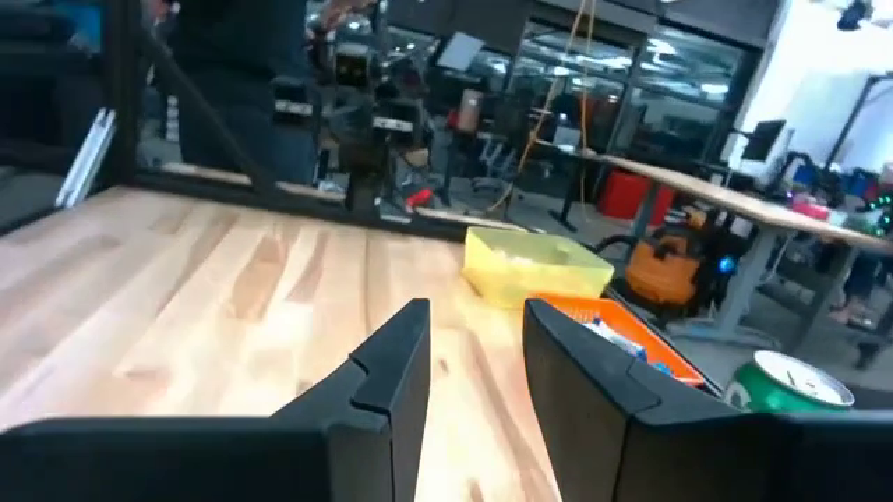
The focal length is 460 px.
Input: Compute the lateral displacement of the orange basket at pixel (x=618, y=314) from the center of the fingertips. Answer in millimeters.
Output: That's 183 millimeters right.
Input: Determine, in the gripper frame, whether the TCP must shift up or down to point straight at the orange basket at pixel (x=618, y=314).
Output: Move down.
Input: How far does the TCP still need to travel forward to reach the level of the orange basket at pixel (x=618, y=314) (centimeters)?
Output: It's 35.6 centimeters.
